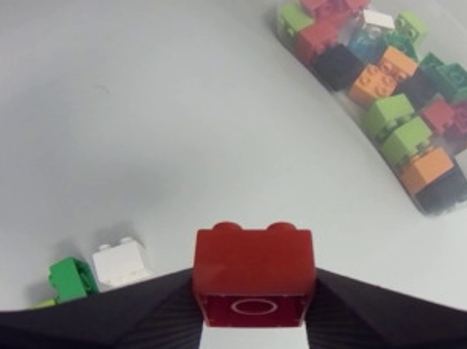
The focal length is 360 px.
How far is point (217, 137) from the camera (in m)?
0.280
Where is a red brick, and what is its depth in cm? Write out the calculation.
Pixel: (255, 274)
Edge pixels: (192, 273), (316, 276)
Size in pixels = √((316 - 192)² + (276 - 273)²) = 124 px
Physical size ≈ 3.2 cm
Depth = focal length × physical size / size in pixels = 360 × 3.2 / 124 = 9.3 cm
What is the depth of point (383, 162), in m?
0.284
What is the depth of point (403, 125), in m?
0.236
